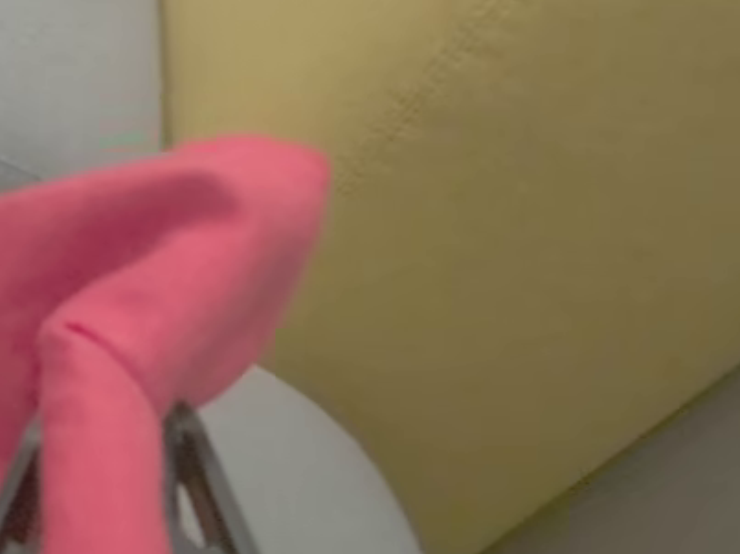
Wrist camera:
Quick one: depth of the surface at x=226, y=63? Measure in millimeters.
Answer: 657 mm
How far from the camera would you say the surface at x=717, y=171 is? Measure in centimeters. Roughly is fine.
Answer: 51 cm
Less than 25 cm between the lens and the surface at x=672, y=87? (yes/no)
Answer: no
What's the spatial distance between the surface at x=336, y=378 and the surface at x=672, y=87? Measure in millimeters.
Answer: 225 mm
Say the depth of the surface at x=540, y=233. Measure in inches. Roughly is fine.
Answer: 20 in
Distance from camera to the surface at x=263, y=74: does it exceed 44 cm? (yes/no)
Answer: yes
